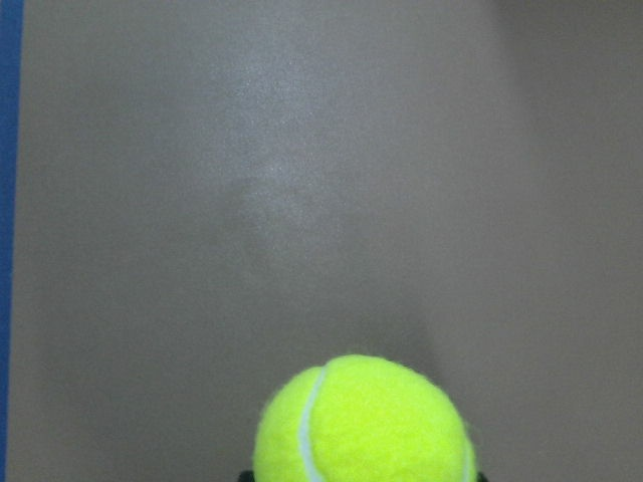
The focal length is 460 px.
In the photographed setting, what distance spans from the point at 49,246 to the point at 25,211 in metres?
0.019

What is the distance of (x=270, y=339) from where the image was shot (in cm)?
18.8

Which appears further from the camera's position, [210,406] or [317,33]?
[317,33]

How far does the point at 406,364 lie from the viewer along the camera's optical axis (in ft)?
0.628

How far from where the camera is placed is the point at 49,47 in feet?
0.699

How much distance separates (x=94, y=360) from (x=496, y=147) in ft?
0.662

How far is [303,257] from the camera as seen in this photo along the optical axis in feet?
0.654

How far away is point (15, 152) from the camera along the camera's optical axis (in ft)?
0.649

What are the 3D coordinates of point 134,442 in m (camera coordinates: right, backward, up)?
(-0.070, -0.172, -0.076)

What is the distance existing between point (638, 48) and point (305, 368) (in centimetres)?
24.9

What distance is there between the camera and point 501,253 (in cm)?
21.1

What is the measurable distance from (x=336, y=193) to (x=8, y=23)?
17.2 cm

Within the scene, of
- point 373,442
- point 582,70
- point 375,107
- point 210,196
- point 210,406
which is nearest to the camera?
point 373,442

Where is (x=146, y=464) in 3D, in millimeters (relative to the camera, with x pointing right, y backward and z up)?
(-65, -171, -83)

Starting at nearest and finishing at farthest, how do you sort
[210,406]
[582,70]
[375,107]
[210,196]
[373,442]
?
[373,442], [210,406], [210,196], [375,107], [582,70]

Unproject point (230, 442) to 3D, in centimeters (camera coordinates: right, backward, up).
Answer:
(-3.5, -17.6, -7.7)

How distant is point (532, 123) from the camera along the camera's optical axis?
0.763 feet

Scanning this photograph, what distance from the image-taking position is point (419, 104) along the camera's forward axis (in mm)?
228

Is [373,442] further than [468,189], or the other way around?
[468,189]

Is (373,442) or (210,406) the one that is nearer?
(373,442)

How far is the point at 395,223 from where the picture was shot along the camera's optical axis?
209mm

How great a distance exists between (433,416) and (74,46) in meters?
0.219

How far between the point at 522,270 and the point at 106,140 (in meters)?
0.195
